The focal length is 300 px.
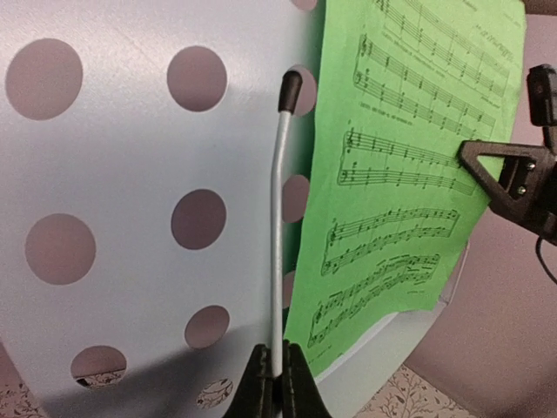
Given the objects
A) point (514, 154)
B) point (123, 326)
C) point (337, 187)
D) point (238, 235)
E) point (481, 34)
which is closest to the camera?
point (123, 326)

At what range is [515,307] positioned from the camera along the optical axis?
493 mm

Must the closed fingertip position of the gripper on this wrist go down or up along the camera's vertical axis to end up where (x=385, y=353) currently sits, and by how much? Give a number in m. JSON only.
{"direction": "down", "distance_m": 0.074}

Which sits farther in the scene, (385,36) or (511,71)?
(511,71)

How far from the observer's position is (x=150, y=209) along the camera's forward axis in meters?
0.08

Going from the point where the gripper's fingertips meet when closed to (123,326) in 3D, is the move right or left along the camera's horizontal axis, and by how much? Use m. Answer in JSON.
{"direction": "left", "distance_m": 0.048}

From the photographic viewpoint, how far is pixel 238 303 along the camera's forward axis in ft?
0.36

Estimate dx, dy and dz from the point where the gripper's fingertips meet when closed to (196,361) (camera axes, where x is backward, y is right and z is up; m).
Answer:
(-0.008, -0.031, -0.009)

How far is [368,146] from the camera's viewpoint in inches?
5.40

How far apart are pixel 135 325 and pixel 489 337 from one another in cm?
78.0

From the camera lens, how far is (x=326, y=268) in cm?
14.3

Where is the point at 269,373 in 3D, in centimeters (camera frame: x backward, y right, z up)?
(-7.5, -0.2, -4.8)

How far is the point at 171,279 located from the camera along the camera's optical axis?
0.09m

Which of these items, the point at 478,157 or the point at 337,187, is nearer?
the point at 337,187

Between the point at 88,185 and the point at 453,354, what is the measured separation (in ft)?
2.83

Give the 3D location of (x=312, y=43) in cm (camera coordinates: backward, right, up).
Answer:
(-10.2, 1.4, 6.2)

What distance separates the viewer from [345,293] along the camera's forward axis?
16.7cm

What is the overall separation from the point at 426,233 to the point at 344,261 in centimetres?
10.3

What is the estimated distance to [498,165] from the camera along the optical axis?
0.19 meters

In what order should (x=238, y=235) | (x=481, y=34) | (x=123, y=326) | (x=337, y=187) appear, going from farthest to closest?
(x=481, y=34), (x=337, y=187), (x=238, y=235), (x=123, y=326)

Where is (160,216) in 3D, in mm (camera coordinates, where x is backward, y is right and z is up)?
(-80, -33, -3)

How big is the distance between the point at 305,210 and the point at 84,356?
0.314ft

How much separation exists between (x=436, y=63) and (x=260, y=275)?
0.15m

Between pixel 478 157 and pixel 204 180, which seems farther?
pixel 478 157

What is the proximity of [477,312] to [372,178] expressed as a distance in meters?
0.67

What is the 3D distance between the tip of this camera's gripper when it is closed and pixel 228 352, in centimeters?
2.8

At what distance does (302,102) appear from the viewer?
107 mm
